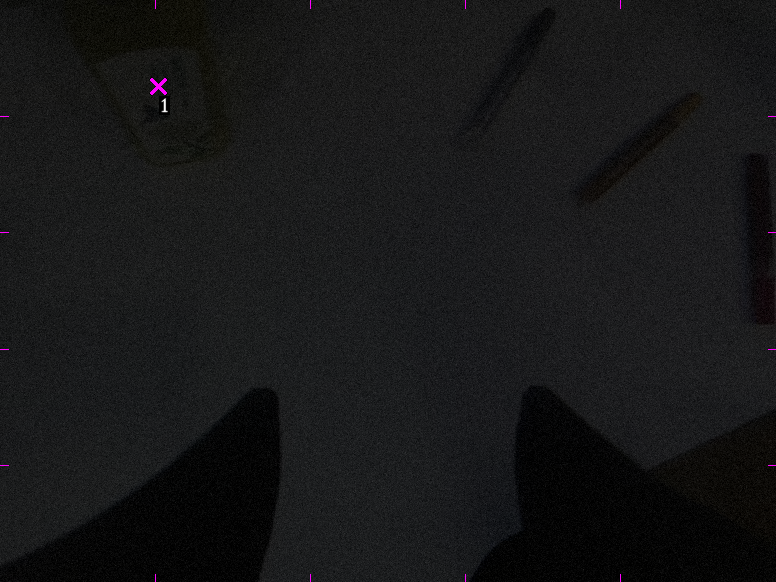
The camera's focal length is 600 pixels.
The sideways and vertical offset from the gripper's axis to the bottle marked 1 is 11.7cm to the left and 5.1cm up.
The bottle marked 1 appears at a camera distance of 29.5cm.
